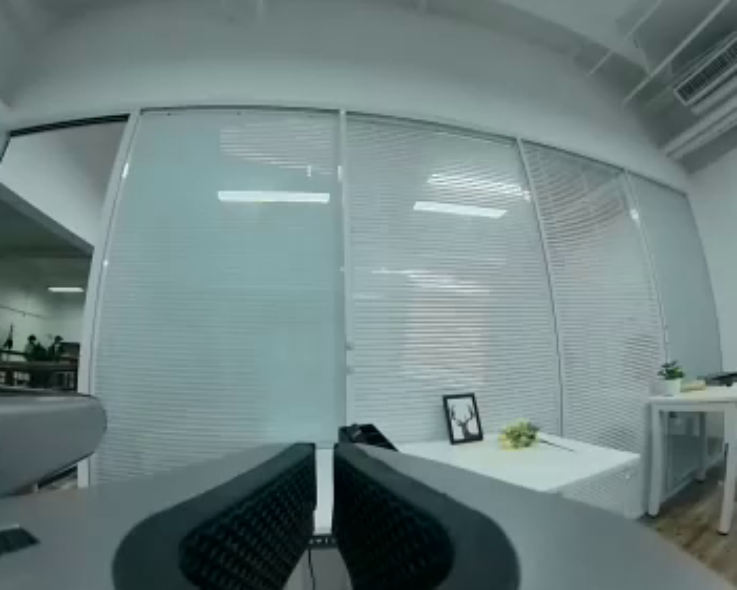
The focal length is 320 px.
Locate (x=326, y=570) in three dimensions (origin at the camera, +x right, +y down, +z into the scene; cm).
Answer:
(-9.4, 76.9, 71.8)

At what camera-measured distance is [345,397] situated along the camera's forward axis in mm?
1255

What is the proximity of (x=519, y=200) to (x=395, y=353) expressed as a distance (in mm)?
1118

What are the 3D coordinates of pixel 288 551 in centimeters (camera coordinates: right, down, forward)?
(-2.3, 8.2, 8.3)

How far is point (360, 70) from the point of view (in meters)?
1.623

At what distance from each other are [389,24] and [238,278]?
1986mm

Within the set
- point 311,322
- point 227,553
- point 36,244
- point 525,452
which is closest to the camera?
point 227,553

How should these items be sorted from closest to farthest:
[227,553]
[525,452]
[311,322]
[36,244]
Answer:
[227,553] < [525,452] < [311,322] < [36,244]

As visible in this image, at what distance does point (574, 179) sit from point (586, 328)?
37.92 inches

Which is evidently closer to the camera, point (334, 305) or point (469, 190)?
point (334, 305)

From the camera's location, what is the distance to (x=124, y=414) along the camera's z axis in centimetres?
101.6

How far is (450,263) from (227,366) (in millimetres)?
1089

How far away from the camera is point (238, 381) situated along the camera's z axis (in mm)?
1166

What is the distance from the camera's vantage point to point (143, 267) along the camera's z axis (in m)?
1.155

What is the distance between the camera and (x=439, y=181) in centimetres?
158.3

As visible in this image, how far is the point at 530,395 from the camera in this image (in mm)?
1446

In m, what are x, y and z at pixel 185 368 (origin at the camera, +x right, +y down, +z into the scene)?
(-0.724, 0.299, 1.122)

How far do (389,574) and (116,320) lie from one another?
4.799 ft

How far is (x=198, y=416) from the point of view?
1097mm

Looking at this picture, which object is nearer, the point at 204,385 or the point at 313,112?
the point at 204,385

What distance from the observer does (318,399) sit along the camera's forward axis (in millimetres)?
1227

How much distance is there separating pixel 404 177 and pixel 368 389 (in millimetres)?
1025

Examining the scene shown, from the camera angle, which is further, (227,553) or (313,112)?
(313,112)
